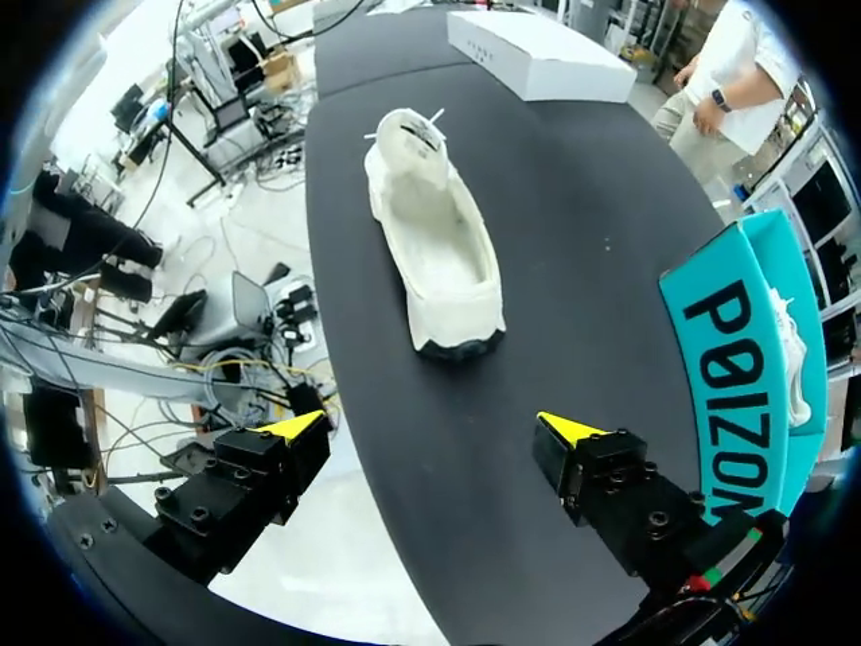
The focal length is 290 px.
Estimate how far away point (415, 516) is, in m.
0.242
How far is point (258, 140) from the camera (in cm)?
131.5
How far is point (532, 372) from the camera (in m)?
0.272
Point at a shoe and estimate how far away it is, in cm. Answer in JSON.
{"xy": [437, 248], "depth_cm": 27.5}
